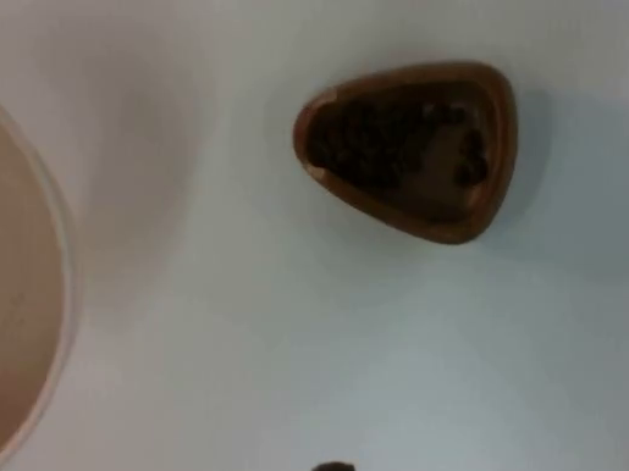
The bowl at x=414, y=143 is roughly 91 mm across.
